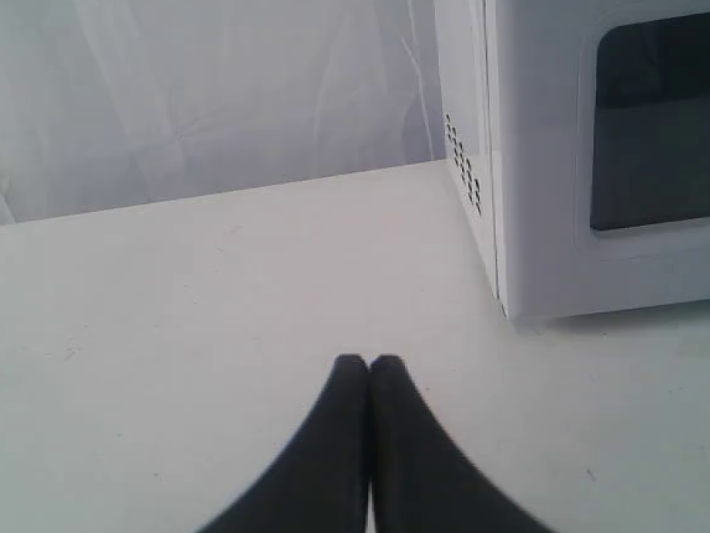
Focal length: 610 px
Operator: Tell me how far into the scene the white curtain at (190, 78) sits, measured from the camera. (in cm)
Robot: roughly 59.8 centimetres
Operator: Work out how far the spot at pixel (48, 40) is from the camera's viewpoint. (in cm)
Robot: roughly 57.4 centimetres
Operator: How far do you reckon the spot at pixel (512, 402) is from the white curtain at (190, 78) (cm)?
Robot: roughly 43.7 centimetres
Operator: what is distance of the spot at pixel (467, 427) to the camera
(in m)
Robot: roughly 0.355 metres
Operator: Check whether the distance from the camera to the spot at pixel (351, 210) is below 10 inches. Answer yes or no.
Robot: no
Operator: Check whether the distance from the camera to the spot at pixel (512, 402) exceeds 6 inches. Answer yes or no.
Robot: yes
